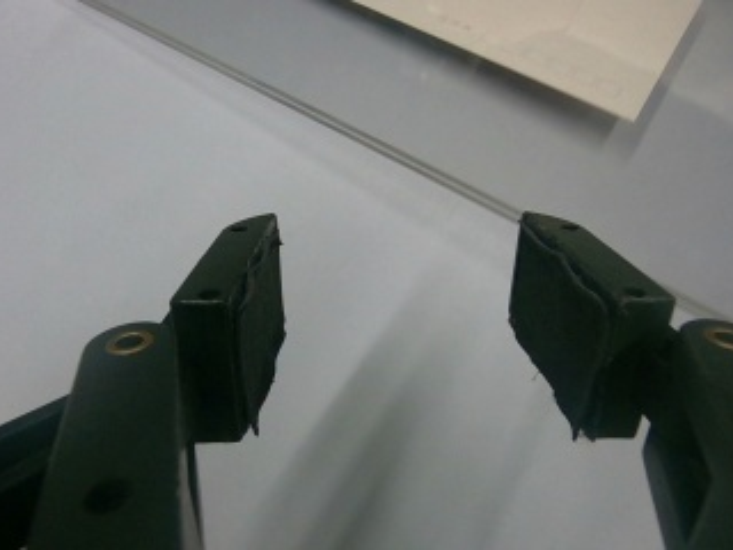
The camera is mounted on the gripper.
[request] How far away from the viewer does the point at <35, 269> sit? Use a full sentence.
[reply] Seen from the camera, the point at <35, 269> lies at a depth of 14.3 cm.
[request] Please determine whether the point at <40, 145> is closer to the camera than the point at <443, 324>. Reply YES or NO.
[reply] NO.
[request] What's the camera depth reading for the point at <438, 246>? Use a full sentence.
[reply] The depth of the point at <438, 246> is 16.1 cm.
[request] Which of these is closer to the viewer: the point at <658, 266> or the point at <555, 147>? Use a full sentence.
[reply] From the camera's viewpoint, the closer of the point at <658, 266> and the point at <555, 147> is the point at <658, 266>.
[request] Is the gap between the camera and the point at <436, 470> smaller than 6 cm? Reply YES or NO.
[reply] NO.
